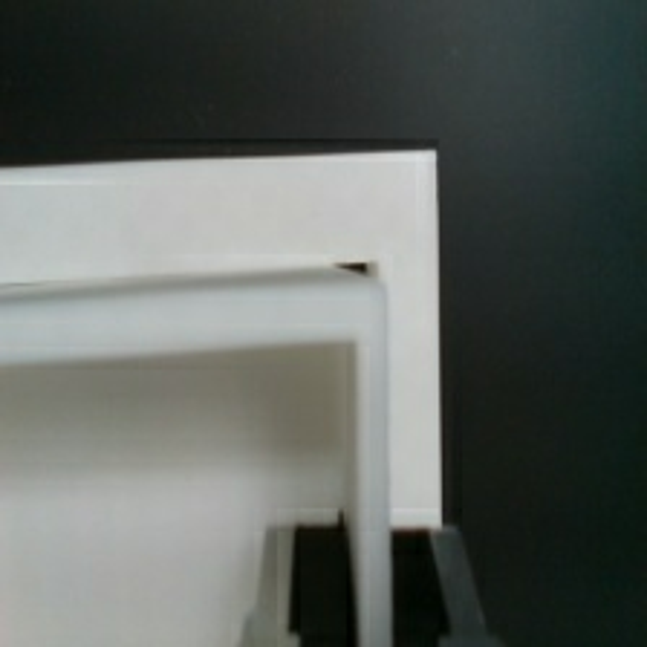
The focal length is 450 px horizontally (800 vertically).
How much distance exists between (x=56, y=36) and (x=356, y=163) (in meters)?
0.114

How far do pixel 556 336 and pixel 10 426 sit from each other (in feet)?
0.599

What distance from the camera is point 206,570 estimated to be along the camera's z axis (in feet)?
0.313

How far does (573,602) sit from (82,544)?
185mm

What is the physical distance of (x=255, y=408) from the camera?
95 millimetres

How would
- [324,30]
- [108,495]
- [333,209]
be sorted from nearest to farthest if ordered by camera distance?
[108,495]
[333,209]
[324,30]

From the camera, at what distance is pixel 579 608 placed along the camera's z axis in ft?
0.626

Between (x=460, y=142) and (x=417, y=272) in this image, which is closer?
(x=417, y=272)

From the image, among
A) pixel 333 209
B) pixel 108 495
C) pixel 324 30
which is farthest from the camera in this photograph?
pixel 324 30

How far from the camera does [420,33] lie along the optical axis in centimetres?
17.7

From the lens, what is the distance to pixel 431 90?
178 mm

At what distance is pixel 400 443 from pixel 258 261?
58 millimetres

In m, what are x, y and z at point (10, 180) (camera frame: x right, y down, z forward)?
(-0.098, -0.024, 0.141)

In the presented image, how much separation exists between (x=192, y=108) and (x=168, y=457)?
0.328 feet

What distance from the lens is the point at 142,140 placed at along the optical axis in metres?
0.171

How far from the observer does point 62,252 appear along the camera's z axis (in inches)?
5.62

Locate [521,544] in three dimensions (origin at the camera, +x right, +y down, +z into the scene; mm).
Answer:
(79, 52, 188)

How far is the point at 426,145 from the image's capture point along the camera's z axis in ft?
0.587

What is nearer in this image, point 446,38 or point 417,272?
point 417,272

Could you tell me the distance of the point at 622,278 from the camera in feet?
0.613

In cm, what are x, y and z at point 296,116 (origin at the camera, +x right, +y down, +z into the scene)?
(-1.2, -4.3, 17.5)

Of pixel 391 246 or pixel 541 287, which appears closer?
pixel 391 246
